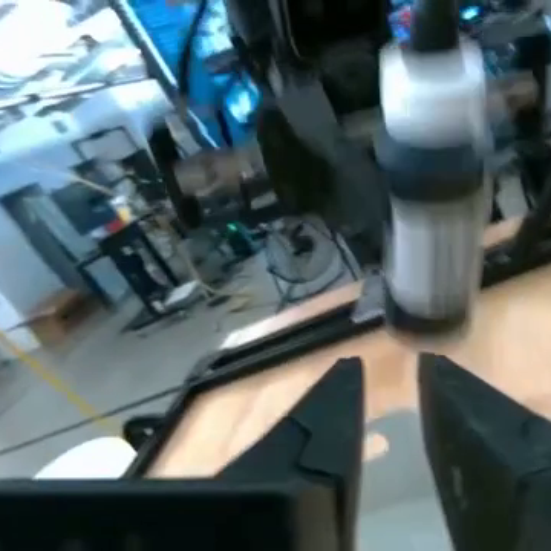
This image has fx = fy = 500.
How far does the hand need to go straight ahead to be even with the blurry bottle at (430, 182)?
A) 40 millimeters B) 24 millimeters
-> A
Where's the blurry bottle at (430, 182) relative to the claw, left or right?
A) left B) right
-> B
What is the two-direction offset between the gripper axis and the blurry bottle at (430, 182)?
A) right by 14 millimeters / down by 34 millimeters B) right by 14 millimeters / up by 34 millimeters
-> B
